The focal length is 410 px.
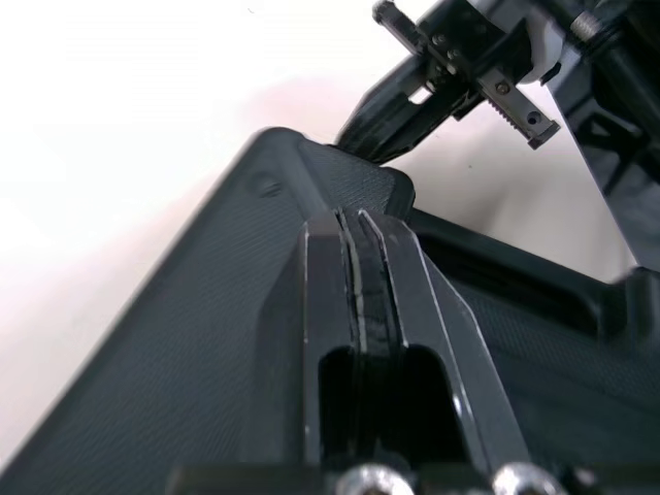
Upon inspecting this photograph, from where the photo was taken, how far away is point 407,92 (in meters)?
0.19

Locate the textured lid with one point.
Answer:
(185,351)

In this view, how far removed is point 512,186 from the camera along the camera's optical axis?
30.1 cm

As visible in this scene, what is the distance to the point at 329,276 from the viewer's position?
0.07 metres

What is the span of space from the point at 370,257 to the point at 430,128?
144 mm

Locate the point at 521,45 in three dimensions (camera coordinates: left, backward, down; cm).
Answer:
(-7.8, -16.3, -8.1)

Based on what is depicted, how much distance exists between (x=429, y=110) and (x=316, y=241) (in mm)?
141

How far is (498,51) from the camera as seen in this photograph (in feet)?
0.55

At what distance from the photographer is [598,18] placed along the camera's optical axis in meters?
0.13

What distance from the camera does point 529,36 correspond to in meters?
0.16

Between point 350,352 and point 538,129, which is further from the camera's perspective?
point 538,129

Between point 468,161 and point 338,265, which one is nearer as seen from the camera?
point 338,265

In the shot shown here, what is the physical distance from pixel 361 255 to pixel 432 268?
1.2 cm

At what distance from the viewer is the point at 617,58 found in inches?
5.34

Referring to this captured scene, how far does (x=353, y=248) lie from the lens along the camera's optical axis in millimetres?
72

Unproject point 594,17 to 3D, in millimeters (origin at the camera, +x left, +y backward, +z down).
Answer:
(-88, -132, -76)

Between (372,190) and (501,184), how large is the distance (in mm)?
173

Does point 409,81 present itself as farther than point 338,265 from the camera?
Yes
